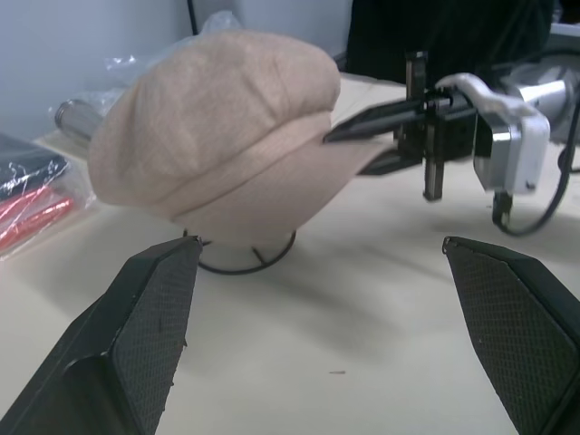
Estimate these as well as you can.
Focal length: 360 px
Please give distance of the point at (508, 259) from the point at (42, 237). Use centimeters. About 46.0 centimeters
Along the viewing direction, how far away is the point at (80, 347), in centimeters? About 5.6 centimeters
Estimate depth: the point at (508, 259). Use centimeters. About 7.4 centimeters
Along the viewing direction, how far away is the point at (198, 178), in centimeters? About 23.1 centimeters
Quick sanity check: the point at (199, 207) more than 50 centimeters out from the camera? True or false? False
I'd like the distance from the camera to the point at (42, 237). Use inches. About 15.7 inches
